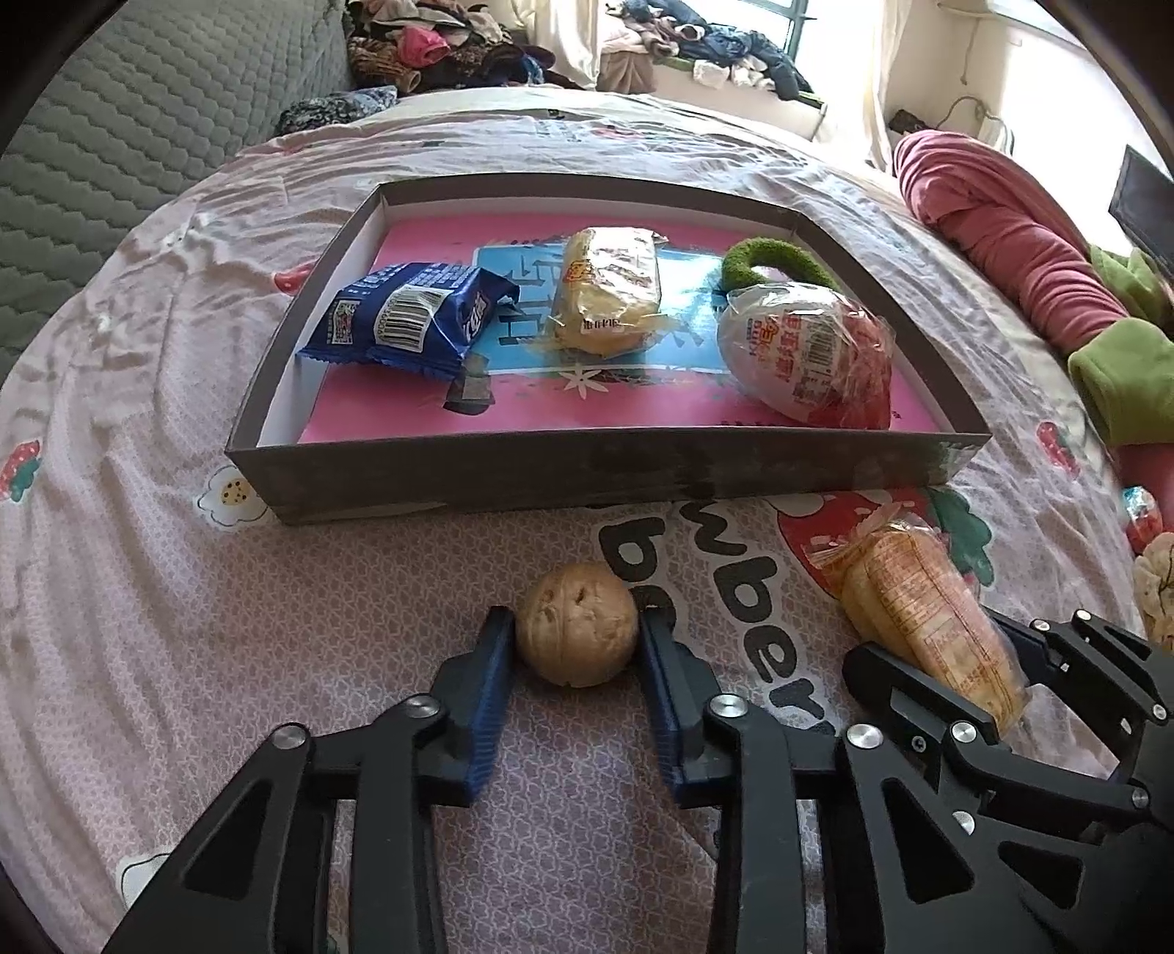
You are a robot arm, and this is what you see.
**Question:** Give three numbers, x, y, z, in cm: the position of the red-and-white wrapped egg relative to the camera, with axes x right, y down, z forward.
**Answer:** (7.8, -5.1, 13.6)

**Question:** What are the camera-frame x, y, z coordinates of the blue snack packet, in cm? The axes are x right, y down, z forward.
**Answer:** (-6.0, -6.3, 14.4)

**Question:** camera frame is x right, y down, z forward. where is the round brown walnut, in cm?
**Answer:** (-0.1, 3.2, 10.5)

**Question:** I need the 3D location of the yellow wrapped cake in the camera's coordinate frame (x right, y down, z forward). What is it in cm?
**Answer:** (1.1, -8.1, 16.0)

